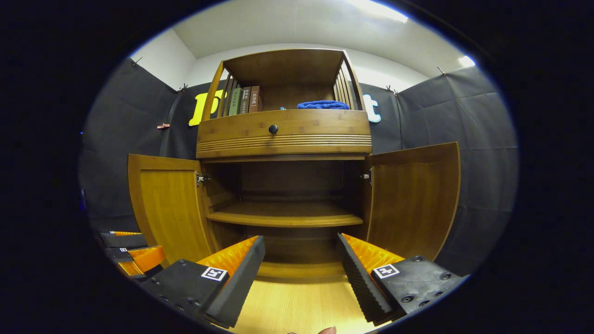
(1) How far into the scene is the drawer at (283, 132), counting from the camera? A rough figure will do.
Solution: I'd estimate 38cm.
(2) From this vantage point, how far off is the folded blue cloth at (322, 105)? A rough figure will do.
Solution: Its depth is about 45cm.
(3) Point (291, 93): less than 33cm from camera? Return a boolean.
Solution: False
